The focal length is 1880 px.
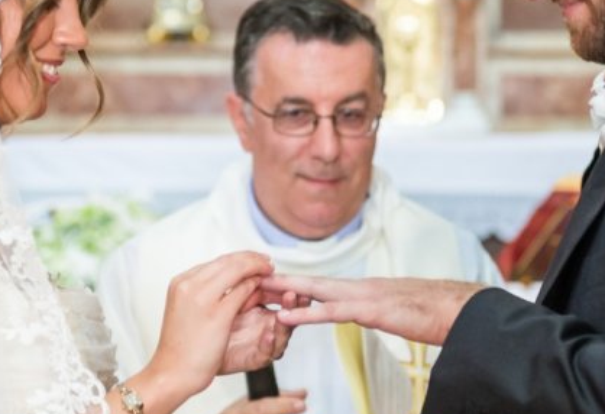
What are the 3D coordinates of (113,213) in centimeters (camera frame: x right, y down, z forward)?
(-58, 2, 583)

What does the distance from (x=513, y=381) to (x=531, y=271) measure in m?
3.47

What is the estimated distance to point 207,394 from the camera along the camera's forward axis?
4419mm

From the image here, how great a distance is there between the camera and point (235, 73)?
4.56 meters

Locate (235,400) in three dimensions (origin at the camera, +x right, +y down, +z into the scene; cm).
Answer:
(-16, 45, 442)

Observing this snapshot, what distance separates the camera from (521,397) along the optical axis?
2.75 m

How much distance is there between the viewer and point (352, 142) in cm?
439

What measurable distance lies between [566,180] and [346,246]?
2.36 meters

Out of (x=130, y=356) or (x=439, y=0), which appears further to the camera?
(x=439, y=0)

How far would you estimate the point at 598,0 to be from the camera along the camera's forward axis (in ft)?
9.62

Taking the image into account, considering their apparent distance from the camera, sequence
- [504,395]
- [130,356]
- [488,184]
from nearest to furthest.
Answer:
[504,395]
[130,356]
[488,184]

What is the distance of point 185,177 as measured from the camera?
23.5 ft

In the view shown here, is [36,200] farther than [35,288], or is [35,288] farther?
[36,200]

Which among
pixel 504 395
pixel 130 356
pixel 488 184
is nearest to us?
pixel 504 395

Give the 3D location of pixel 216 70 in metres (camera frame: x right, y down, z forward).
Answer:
(-0.36, -0.58, 7.94)

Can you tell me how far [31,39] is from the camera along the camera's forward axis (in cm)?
317

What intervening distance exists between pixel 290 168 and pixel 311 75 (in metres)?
0.22

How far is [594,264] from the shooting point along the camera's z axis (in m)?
2.89

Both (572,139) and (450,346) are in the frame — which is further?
(572,139)

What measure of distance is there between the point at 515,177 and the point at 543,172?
11 cm

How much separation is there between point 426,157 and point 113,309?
2.79 m

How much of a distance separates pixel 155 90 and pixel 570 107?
175 cm

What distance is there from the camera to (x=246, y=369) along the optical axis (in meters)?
3.33
